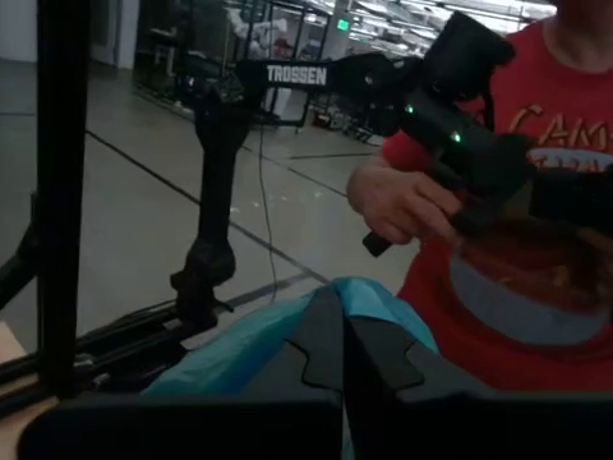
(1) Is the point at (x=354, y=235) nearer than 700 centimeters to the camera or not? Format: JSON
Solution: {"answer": true}
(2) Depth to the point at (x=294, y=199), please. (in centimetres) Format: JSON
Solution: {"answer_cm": 370}
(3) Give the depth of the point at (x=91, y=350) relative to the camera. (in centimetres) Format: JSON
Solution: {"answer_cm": 60}
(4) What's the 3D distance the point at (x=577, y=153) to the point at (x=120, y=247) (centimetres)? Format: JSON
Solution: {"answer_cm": 242}
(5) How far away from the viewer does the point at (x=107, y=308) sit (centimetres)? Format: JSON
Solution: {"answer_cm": 193}
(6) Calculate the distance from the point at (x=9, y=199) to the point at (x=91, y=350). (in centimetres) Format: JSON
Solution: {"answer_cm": 249}
